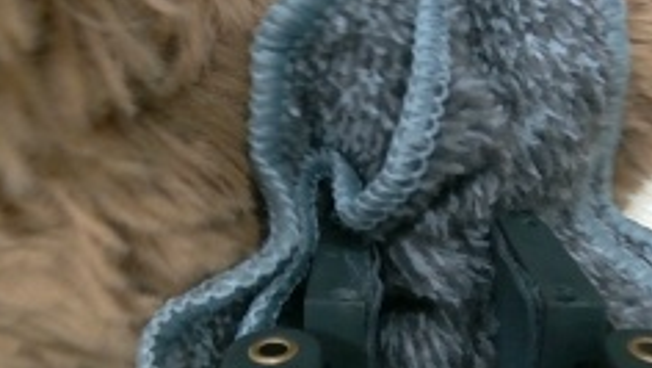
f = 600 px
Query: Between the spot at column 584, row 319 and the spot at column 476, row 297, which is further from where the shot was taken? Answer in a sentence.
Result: Of the pair the spot at column 476, row 297 and the spot at column 584, row 319, the one farther out is the spot at column 476, row 297.
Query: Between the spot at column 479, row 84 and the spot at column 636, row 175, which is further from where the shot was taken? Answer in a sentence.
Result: Of the pair the spot at column 636, row 175 and the spot at column 479, row 84, the one farther out is the spot at column 636, row 175.
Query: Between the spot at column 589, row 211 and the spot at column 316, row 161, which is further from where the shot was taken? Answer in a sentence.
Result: Of the pair the spot at column 316, row 161 and the spot at column 589, row 211, the one farther out is the spot at column 589, row 211.
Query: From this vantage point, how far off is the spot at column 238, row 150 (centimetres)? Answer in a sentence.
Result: Relative to the camera, the spot at column 238, row 150 sits at a depth of 10 cm.
